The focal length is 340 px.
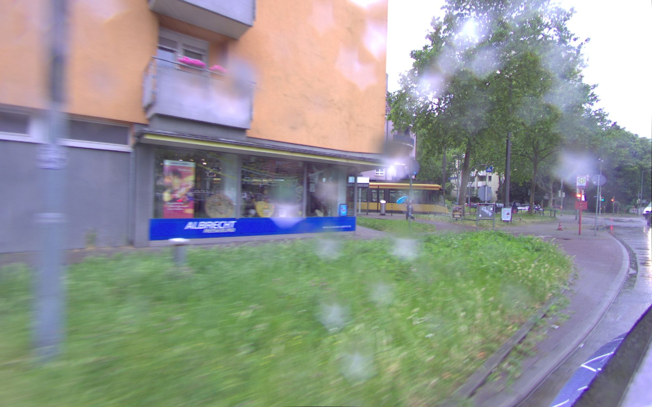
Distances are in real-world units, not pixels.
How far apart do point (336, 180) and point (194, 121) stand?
600cm

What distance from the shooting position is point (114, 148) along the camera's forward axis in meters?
8.32

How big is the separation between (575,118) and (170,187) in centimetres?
3637

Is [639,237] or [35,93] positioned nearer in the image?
[35,93]

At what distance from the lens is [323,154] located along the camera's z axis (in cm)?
1093

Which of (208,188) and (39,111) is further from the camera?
(208,188)

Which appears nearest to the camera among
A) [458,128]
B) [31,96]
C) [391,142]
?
[31,96]

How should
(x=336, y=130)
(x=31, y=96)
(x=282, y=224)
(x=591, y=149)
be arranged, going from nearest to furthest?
(x=31, y=96) < (x=282, y=224) < (x=336, y=130) < (x=591, y=149)

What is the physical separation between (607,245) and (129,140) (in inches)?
651

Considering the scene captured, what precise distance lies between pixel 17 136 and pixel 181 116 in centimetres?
349

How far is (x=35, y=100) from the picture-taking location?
7.37m

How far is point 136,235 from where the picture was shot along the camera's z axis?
27.8ft

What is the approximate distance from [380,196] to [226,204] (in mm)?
22433

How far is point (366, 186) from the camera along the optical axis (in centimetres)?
2842

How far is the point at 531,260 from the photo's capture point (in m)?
6.55

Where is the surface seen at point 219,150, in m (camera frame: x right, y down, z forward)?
(-2.94, -1.36, 9.68)

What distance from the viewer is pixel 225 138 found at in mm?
8909

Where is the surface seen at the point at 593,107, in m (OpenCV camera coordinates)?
(25.52, -8.36, 31.60)

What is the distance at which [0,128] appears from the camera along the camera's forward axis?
738cm

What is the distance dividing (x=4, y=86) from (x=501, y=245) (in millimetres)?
11747

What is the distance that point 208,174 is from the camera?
10045mm

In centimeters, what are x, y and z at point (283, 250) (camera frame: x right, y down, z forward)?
(-82, 103, 711)

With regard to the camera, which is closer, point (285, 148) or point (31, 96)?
point (31, 96)
